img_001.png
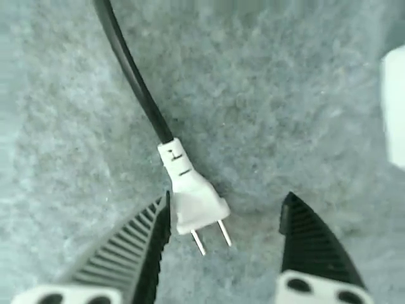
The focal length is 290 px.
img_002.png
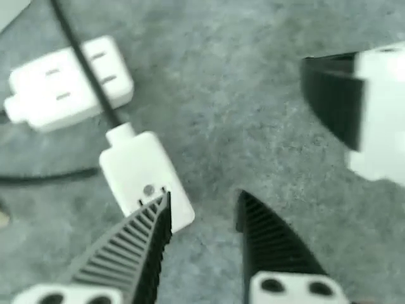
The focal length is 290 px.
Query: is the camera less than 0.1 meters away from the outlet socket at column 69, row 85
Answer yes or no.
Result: No.
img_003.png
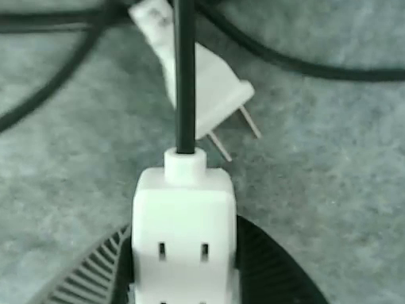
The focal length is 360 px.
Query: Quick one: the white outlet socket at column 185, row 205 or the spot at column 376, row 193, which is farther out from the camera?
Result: The spot at column 376, row 193.
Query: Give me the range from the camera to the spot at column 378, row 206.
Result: 0.135 meters.
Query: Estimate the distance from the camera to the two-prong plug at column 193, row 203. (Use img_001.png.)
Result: 0.124 meters.
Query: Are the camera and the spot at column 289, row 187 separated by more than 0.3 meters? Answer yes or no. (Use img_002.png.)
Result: No.
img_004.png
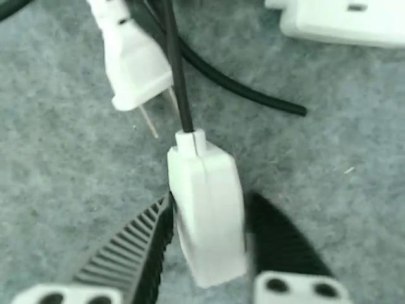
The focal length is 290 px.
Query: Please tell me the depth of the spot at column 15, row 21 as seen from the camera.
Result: 0.099 meters.
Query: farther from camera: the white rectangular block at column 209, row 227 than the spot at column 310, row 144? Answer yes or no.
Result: No.
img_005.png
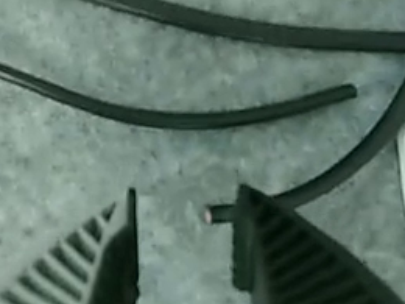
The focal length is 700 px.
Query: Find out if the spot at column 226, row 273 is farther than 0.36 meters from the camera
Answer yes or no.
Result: No.
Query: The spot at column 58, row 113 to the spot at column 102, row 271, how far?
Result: 0.070 meters.
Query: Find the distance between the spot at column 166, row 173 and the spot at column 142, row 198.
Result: 0.008 meters.
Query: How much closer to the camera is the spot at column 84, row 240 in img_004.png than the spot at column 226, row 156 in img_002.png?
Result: 0.045 meters.
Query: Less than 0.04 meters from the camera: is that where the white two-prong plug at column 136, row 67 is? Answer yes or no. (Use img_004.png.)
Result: No.
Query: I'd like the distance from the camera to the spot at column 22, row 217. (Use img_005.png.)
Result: 0.167 meters.
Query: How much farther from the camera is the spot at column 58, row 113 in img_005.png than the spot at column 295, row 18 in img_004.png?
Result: 0.074 meters.
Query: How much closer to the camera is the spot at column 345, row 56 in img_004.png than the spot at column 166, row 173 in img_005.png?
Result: 0.054 meters.
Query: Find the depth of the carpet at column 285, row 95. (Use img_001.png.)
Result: 0.116 meters.
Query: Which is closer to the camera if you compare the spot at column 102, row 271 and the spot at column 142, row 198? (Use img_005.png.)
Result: The spot at column 102, row 271.
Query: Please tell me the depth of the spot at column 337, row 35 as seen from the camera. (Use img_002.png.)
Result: 0.203 meters.
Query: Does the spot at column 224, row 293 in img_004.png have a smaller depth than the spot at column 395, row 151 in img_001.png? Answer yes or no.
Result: No.
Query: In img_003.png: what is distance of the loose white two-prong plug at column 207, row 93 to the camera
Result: 0.108 meters.
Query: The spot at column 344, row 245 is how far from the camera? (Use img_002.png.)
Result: 0.184 meters.
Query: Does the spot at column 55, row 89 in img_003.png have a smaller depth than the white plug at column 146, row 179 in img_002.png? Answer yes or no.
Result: Yes.
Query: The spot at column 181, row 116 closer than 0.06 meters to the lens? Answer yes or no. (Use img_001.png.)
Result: No.
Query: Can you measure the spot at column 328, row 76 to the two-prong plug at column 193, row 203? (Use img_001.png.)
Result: 0.076 meters.
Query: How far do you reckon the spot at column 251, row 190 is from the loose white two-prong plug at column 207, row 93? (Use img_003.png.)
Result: 0.041 meters.
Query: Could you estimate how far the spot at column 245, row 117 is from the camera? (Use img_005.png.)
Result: 0.164 meters.
